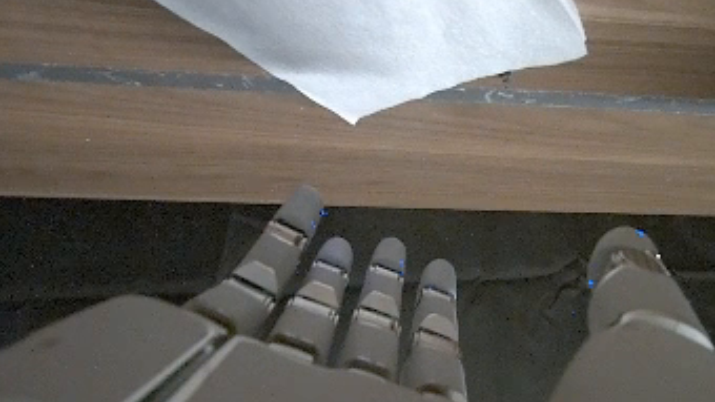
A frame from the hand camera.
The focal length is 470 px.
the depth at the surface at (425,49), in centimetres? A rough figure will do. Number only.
25

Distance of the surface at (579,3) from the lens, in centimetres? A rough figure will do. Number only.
21

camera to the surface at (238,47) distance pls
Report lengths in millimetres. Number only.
250

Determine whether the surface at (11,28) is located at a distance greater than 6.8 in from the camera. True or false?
True.

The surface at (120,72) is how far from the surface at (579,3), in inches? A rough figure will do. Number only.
9

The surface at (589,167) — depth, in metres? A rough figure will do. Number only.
0.41

